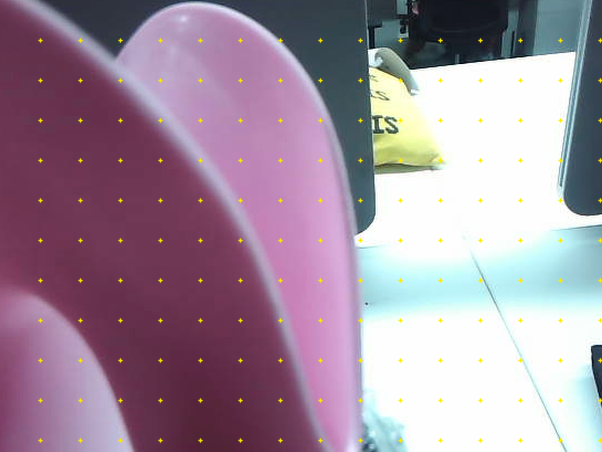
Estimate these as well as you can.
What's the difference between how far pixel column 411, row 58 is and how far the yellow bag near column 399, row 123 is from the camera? About 298 cm
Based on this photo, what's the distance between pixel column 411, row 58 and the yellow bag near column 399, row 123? About 325 cm
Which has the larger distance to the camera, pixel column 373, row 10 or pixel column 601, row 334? Pixel column 373, row 10
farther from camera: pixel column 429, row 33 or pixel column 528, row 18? Pixel column 528, row 18
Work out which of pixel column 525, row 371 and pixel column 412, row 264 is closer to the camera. Pixel column 525, row 371
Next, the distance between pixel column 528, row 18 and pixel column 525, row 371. About 392 cm
